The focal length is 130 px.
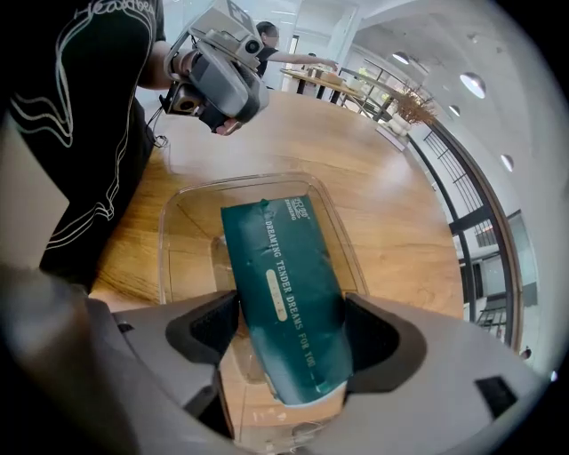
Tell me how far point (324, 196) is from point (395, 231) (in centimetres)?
18.3

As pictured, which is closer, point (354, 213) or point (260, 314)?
point (260, 314)

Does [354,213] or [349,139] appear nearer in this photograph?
[354,213]

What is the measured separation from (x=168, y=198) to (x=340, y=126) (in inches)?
22.41

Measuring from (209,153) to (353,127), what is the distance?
1.785 feet

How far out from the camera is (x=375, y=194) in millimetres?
284

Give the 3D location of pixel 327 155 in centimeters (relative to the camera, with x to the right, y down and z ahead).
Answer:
(10.7, -18.2, 30.9)

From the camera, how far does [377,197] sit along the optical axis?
280 mm

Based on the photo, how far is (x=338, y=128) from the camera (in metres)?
0.402

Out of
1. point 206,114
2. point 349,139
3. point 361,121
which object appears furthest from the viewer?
point 361,121

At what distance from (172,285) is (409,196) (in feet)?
1.953

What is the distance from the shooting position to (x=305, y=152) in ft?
0.973

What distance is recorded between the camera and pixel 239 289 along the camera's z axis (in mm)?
99

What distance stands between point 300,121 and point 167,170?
407 millimetres

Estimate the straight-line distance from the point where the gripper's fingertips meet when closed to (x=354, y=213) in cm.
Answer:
21.5

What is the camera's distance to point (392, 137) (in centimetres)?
48.4

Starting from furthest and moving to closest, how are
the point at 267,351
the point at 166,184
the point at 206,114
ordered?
the point at 166,184, the point at 206,114, the point at 267,351

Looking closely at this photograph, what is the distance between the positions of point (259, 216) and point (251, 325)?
0.081m

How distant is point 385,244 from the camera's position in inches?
9.20

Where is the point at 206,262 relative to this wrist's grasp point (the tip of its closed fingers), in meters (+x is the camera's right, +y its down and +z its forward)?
(-0.104, -0.002, 0.064)

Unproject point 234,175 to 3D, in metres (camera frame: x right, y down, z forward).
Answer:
(-0.096, -0.096, 0.234)

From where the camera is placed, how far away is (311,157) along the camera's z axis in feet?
0.957

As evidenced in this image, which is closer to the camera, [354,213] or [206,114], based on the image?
[206,114]

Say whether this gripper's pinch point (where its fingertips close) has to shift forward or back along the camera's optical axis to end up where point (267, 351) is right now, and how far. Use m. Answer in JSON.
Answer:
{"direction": "back", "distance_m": 0.032}

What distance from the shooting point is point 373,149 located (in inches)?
15.29

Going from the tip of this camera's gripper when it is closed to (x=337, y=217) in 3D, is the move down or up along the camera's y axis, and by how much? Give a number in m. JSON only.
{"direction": "up", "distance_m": 0.070}

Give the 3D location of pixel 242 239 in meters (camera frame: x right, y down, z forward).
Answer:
(-0.032, 0.009, 0.096)
